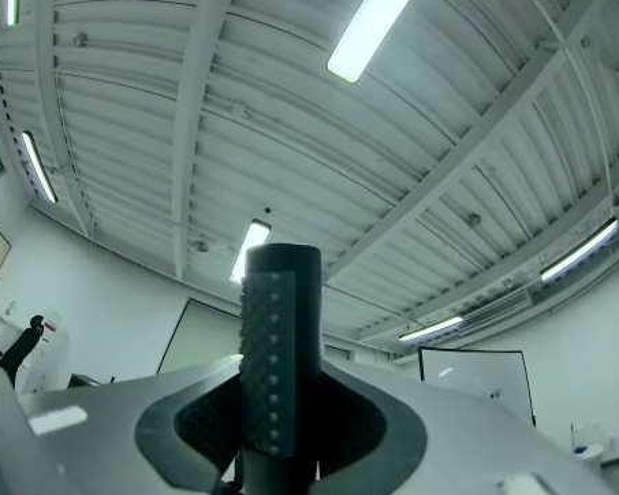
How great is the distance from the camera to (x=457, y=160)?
1331 mm

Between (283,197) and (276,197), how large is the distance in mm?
67

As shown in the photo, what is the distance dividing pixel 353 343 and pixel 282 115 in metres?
4.322

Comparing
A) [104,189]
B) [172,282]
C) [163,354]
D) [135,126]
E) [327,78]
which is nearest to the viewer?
[327,78]

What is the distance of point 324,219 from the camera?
6.841 ft

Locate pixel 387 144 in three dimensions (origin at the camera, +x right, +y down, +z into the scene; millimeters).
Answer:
(609, -791, 1488)

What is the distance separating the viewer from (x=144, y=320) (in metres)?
2.611

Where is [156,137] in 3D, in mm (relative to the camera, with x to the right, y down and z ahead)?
(-1403, -1058, 1518)

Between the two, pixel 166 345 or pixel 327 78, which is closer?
pixel 327 78

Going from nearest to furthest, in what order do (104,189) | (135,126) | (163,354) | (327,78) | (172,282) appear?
(327,78), (135,126), (104,189), (163,354), (172,282)

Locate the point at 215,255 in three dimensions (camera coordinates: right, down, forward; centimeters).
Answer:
(-132.6, 10.0, 273.8)

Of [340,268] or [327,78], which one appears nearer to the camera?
[327,78]

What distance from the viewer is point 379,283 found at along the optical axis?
2790 millimetres

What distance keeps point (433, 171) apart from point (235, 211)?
189.9 cm

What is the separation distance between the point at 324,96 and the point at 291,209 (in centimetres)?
106.0

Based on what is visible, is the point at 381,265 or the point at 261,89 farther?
the point at 381,265

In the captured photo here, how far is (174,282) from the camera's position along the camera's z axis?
321.5 centimetres

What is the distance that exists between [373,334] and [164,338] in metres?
3.686

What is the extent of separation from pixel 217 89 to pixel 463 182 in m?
2.141

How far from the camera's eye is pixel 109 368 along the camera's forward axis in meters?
1.943

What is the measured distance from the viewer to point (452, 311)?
10.104 ft

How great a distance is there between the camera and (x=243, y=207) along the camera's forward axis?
2063 mm

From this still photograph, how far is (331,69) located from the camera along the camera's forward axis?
89.6 cm
